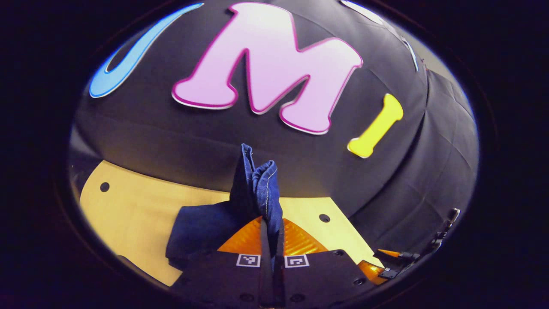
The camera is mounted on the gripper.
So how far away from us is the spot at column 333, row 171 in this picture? 43.9cm.
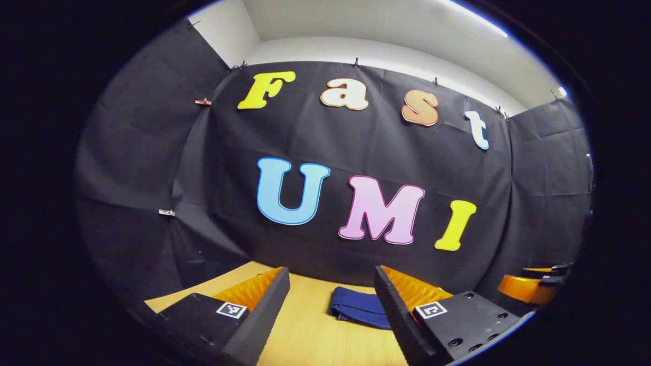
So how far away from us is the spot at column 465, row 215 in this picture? 58.4cm.
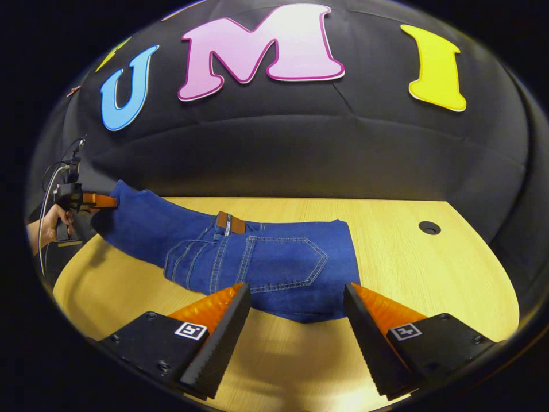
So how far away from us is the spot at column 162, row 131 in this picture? 44.1cm.
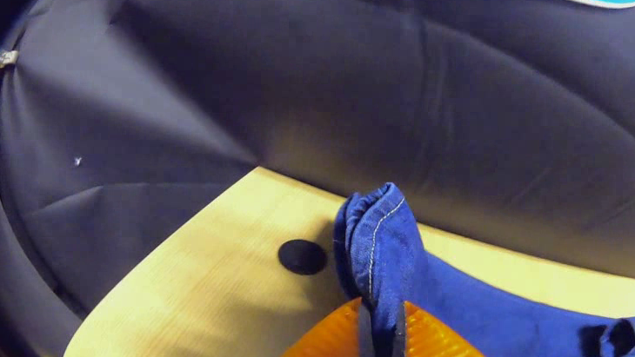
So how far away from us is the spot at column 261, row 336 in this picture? 19.0cm.
